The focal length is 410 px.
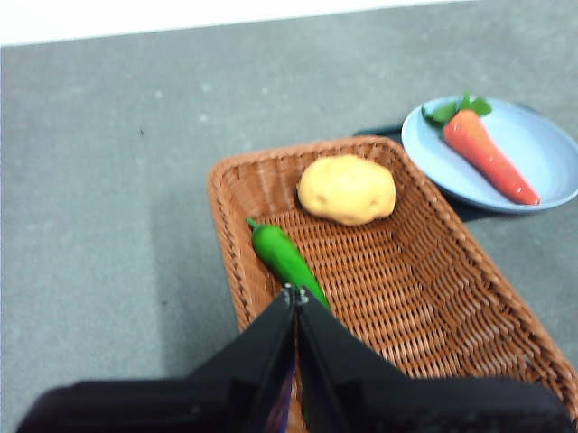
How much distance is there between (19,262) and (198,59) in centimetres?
39.3

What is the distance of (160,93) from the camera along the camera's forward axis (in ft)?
1.840

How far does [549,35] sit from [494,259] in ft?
1.838

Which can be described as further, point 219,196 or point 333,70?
point 333,70

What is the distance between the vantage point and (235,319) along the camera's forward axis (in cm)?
34.6

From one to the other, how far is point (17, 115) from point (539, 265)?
61.9 centimetres

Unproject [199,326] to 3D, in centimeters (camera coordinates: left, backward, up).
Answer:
(8.0, -34.1, -9.1)

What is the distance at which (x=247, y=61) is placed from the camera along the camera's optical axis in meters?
0.628

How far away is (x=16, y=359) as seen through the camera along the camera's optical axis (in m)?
0.315

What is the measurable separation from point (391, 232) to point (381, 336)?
4.33 inches

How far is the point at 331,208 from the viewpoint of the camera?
0.366 m

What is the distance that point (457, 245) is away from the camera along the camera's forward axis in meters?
0.335

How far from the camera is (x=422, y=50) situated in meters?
0.674

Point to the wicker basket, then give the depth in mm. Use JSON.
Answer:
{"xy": [451, 299], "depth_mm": 334}

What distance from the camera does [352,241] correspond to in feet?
1.285

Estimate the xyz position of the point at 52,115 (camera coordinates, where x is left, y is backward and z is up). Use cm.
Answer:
(30.5, -51.7, 12.8)

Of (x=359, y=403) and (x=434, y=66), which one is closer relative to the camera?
(x=359, y=403)

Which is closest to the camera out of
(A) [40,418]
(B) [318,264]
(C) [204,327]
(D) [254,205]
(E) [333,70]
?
(A) [40,418]
